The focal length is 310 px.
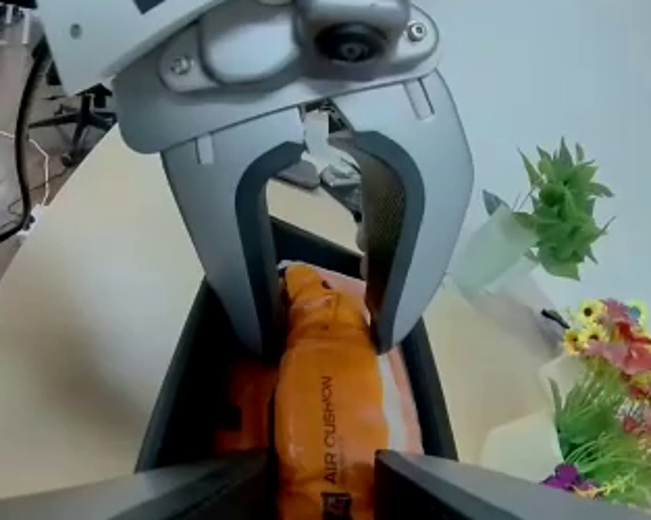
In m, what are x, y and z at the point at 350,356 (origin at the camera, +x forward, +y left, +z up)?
(0.121, -0.010, -0.039)

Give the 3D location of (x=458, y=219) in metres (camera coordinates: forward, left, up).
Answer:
(0.114, -0.050, 0.016)

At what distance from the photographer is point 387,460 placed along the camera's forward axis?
9.2cm

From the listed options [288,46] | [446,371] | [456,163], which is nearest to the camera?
[288,46]

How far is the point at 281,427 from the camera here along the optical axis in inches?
3.80

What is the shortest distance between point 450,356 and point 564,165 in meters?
0.397

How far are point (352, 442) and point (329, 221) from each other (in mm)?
365

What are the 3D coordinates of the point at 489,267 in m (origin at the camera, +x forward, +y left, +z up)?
(0.479, -0.268, -0.007)

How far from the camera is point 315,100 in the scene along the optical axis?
9.5 cm

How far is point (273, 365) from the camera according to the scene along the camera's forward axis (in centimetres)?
13.2

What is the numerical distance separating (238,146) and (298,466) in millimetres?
109

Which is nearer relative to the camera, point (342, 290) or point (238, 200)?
point (238, 200)

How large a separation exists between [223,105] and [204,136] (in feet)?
0.038

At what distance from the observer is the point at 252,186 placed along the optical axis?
0.353 feet

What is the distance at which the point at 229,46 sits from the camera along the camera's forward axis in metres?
0.075

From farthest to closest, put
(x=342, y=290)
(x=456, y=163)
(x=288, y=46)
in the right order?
(x=342, y=290), (x=456, y=163), (x=288, y=46)

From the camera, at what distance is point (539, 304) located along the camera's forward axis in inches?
24.80

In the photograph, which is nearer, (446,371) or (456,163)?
(456,163)

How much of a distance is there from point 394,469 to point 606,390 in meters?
0.228

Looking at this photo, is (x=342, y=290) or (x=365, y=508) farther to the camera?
(x=342, y=290)

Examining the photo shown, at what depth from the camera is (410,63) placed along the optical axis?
8.8 cm

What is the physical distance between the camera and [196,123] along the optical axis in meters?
0.091

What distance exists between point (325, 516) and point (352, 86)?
142 mm
